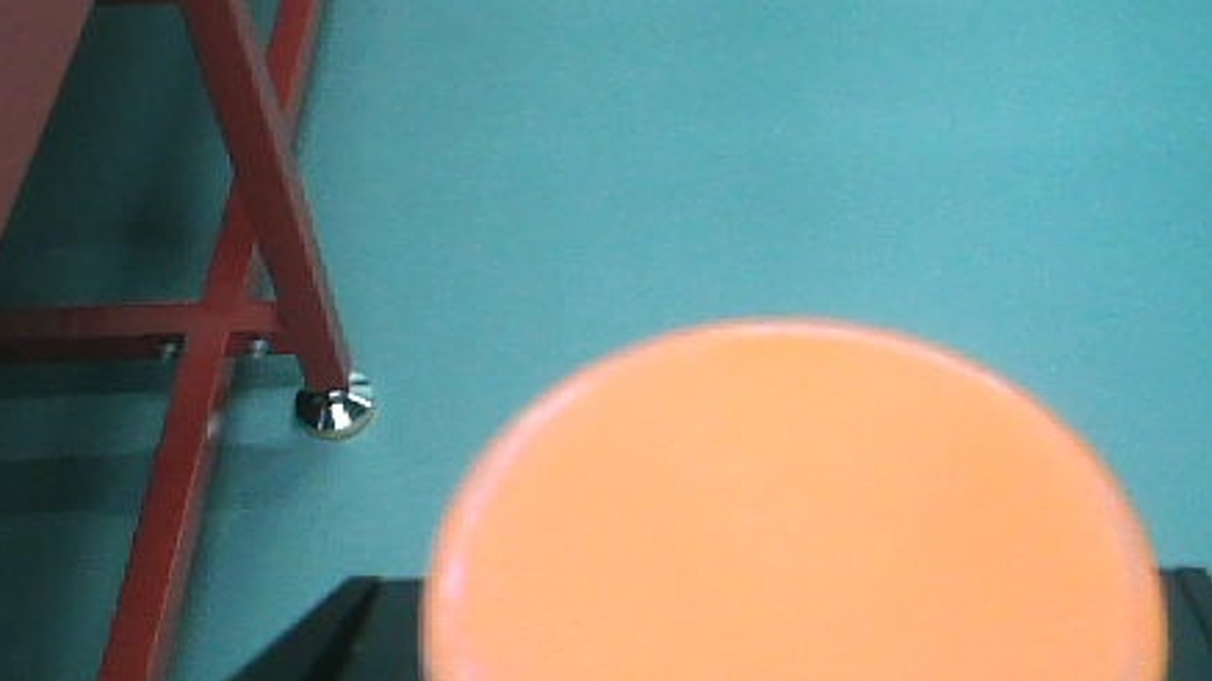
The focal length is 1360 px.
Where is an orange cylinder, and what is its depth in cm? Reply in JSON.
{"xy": [792, 555], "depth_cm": 9.3}
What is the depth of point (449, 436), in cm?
137.2
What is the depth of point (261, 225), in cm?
119.0
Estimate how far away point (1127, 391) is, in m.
1.428
